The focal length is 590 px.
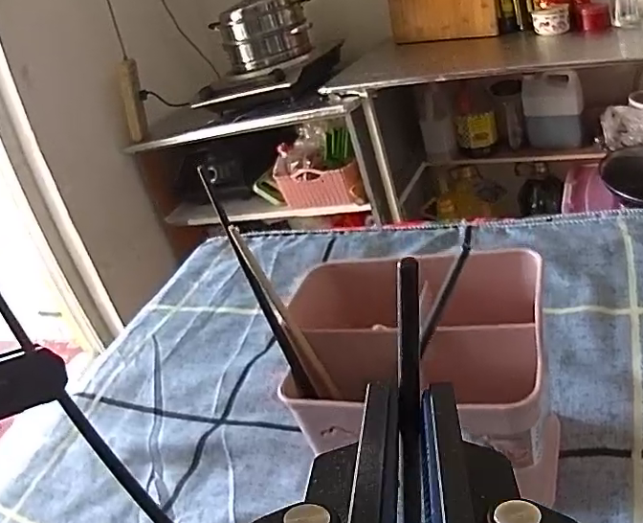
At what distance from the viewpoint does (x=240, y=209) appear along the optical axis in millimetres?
1666

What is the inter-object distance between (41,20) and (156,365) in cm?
121.2

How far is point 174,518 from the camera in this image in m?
0.407

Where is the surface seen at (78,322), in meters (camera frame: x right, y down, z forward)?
(-0.752, 0.185, 1.704)

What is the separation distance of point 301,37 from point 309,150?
1.049 feet

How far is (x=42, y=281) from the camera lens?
5.496 ft

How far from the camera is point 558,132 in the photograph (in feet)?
4.833

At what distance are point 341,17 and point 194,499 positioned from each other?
158.3 centimetres

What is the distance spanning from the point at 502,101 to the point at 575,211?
0.384 metres

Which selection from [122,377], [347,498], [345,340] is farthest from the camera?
[122,377]

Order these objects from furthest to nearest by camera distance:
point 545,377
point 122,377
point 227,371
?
point 122,377 > point 227,371 > point 545,377

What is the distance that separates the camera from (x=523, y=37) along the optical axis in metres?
1.372

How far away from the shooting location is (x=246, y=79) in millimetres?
1480

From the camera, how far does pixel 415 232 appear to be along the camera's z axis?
66.5 centimetres

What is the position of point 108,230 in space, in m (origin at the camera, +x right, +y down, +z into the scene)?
(-0.614, -0.086, 1.616)

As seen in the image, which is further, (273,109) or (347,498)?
(273,109)

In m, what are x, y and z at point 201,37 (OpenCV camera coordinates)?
(-0.422, -0.746, 1.867)

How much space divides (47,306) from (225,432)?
2.094 metres

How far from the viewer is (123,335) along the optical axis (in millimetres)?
674

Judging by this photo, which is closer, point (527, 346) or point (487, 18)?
point (527, 346)

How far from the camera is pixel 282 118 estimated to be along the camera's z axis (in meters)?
1.389

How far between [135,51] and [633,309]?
5.222 ft
